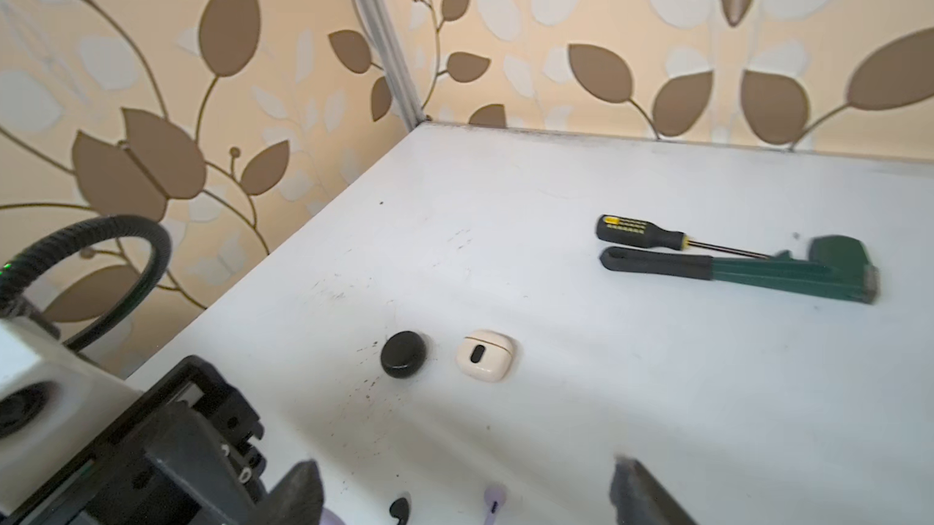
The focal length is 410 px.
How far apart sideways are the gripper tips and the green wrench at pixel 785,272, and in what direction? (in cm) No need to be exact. Right by 29 cm.
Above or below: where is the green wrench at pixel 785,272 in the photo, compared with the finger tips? Above.
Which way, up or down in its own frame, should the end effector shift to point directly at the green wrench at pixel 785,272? Down.
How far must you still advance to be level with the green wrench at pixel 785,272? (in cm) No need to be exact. Approx. 26 cm.
